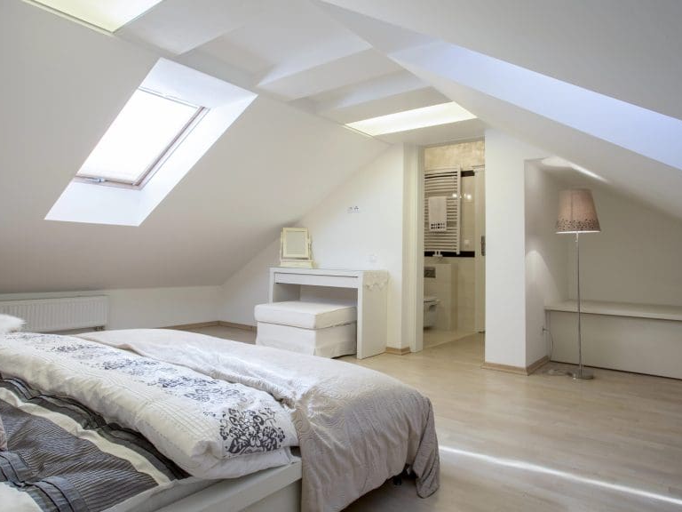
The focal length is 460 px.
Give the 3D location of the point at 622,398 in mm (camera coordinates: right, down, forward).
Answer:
(2053, 1041, 3310)

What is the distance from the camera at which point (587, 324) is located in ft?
14.0

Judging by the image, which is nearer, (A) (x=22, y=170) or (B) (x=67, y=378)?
(B) (x=67, y=378)

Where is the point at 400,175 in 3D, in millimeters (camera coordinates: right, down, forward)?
(639, -855, 4843)

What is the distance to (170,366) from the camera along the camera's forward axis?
182cm

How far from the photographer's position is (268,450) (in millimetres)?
1343

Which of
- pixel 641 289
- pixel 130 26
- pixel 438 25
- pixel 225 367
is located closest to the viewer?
pixel 438 25

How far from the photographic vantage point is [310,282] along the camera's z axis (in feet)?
16.1

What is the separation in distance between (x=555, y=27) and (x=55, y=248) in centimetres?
445

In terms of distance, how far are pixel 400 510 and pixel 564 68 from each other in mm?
1718

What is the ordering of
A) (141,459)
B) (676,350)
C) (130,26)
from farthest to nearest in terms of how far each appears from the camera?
(676,350)
(130,26)
(141,459)

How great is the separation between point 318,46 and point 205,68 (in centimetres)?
83

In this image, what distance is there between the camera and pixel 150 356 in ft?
7.01

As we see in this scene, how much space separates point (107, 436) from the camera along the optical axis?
133cm

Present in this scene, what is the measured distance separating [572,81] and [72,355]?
2.12 m

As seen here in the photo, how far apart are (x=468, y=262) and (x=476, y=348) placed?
69.6 inches

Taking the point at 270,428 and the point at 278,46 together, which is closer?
the point at 270,428

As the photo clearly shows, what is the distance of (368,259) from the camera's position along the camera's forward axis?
16.6ft

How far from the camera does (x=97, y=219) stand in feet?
13.7

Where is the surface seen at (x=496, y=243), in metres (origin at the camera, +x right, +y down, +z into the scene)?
(1.42, -0.12, 4.15)

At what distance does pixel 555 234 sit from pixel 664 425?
2.38 m

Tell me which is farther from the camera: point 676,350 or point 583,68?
point 676,350

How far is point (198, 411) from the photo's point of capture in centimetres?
129
